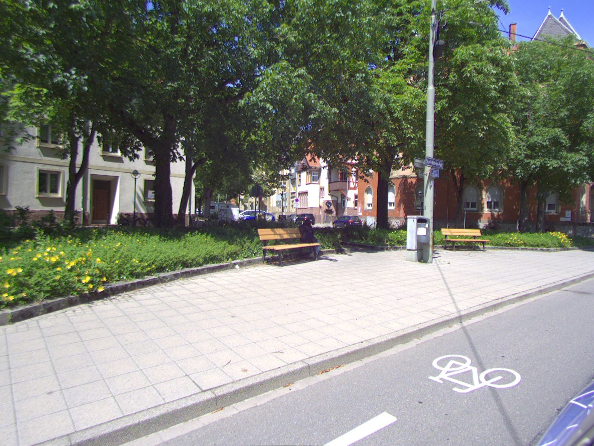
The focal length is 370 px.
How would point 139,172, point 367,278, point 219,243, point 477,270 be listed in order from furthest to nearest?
point 139,172
point 477,270
point 219,243
point 367,278

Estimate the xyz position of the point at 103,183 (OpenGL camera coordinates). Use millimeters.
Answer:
(-14607, 2841, -27308)

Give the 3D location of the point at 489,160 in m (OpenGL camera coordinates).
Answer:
(8.23, 2.61, -16.03)

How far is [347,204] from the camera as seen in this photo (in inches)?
1863

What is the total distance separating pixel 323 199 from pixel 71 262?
182ft

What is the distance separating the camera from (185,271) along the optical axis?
683 centimetres

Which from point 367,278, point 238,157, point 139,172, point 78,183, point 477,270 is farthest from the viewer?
point 139,172

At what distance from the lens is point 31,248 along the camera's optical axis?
5.69 metres

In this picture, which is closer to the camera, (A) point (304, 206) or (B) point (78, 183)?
(B) point (78, 183)

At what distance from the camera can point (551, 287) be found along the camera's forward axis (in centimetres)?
823

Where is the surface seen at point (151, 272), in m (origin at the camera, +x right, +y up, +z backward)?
(-2.51, -0.83, -6.29)

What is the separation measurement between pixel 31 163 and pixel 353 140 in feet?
66.3

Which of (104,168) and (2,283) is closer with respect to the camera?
(2,283)

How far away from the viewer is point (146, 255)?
6.55m

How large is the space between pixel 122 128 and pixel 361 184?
117ft

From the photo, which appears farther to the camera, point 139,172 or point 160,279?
point 139,172

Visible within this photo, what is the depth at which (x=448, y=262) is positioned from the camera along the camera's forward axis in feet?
36.4

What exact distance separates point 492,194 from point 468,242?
23.3m

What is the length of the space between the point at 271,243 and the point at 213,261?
7.05ft

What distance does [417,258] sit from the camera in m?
11.1

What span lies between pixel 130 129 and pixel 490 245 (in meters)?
14.9

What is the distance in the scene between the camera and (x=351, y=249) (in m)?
13.3

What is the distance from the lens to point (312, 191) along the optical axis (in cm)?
6065
